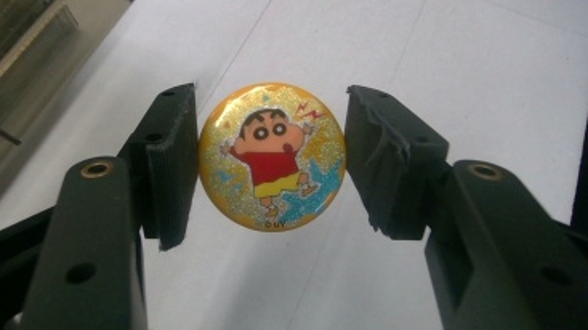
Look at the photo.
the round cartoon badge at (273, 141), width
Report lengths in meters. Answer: 0.039 meters
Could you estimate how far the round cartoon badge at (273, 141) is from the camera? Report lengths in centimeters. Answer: 9.3 centimeters
